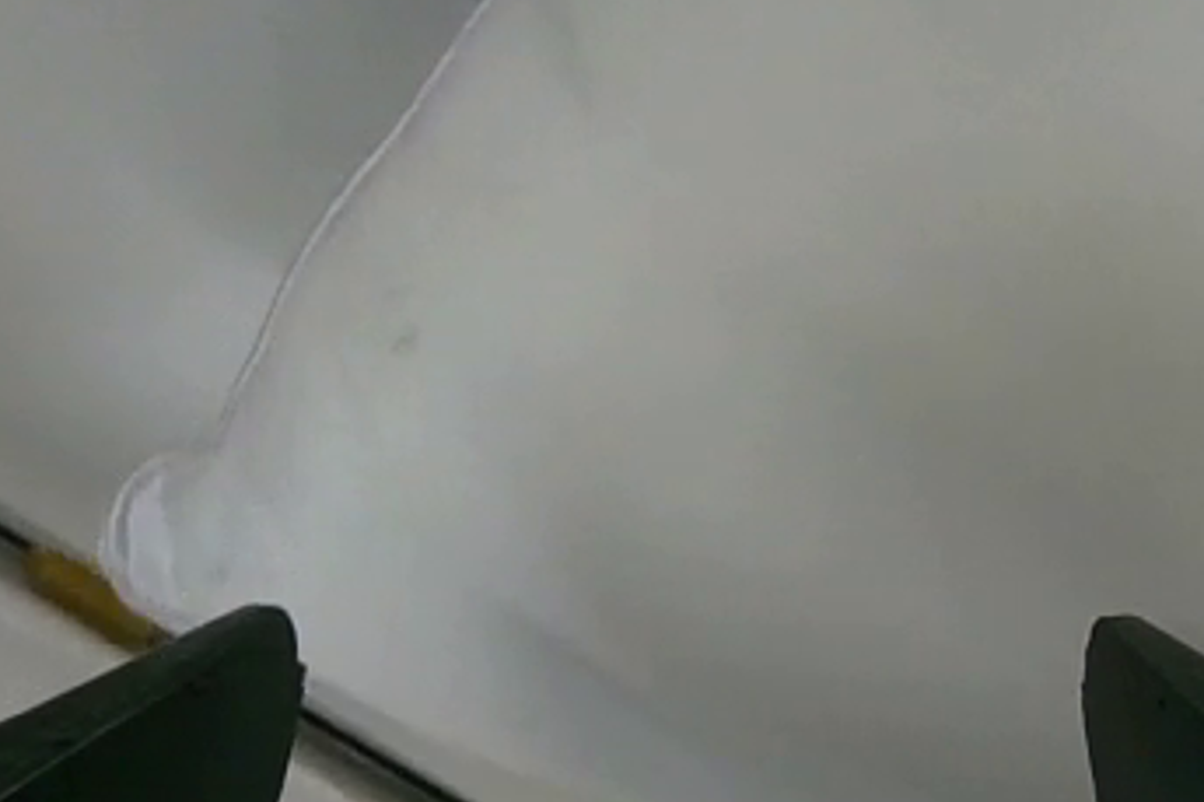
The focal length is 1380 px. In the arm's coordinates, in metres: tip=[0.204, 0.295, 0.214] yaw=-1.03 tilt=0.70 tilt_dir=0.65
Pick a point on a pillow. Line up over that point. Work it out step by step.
Pillow: pixel (1163, 127)
Going straight down, the gripper lands at: (721, 561)
Error right in the picture ≈ 0.053 m
Error up in the picture ≈ 0.056 m
Picture right, in the arm's axes = (cos(yaw), sin(yaw)) = (cos(-1.03), sin(-1.03)) = (0.515, -0.857)
Picture up, in the arm's axes = (-sin(yaw), cos(yaw)) = (0.857, 0.515)
Move = error right * picture right + error up * picture up = 0.053 * (0.515, -0.857) + 0.056 * (0.857, 0.515) = (0.075, -0.017) m
New position = tip + move = (0.204, 0.295) + (0.075, -0.017) = (0.279, 0.278) m
Distance to move = sqrt(0.075^2 + (-0.017)^2) = 0.077 m
Lined up before the move (within 0.02 m)? 0.077 >= 0.02, so no
